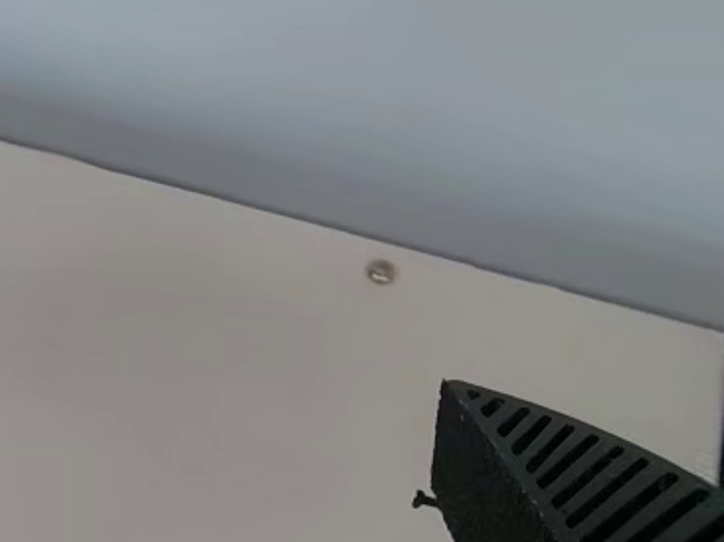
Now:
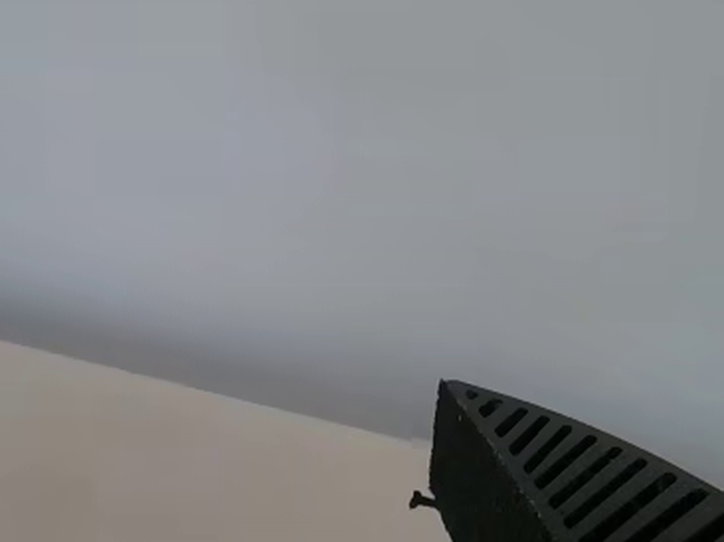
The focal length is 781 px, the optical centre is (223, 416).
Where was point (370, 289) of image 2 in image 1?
[292, 27]
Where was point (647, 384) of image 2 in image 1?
[643, 159]
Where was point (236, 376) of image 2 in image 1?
[141, 144]
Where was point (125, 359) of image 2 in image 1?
[11, 121]
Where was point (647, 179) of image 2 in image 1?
out of view
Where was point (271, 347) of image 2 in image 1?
[177, 106]
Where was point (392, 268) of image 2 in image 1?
out of view
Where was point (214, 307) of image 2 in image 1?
[102, 53]
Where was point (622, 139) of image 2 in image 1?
out of view
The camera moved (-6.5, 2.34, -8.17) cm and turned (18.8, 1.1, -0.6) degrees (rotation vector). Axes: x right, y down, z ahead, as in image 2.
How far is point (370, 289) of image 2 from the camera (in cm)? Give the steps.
In image 1: (292, 27)
Lens distortion: small
Without the rotation = (292, 27) rotated by (-18.8, -1.1, 0.6) degrees = (273, 312)
Disparity in x = 273 - 370 = -97 px
Pixels from centre = 273 - 223 = 50 px
Depth = (focal length * move right - pixels from centre * move ahead) / disparity = (781 * (-6.5) - 50 * (-8.17)) / (-97) = (-5076.5 - (-408.5)) / (-97) = -4668 / (-97) = 48.1 cm
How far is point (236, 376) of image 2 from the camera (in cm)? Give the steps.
In image 1: (141, 144)
Lens distortion: small
Without the rotation = (141, 144) rotated by (-18.8, -1.1, 0.6) degrees = (132, 409)
Disparity in x = 132 - 236 = -104 px
Pixels from centre = 132 - 223 = -91 px
Depth = (focal length * move right - pixels from centre * move ahead) / disparity = (781 * (-6.5) - (-91) * (-8.17)) / (-104) = (-5076.5 - 743.47) / (-104) = -5819.97 / (-104) = 56.0 cm
